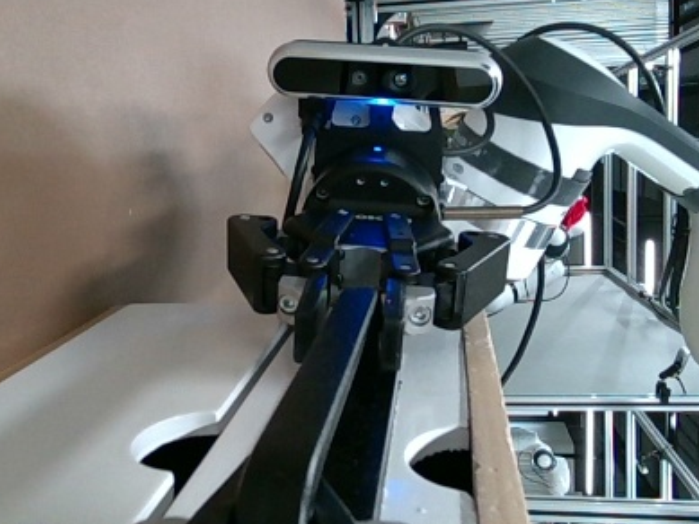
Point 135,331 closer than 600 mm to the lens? Yes.
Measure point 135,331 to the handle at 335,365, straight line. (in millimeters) Around 199 mm.
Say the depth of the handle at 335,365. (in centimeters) Roughly 16.4 cm from the viewpoint.
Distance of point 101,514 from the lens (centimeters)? About 17.9 cm.
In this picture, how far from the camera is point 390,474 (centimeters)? Depth: 18.7 cm.
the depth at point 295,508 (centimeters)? About 11.7 cm.
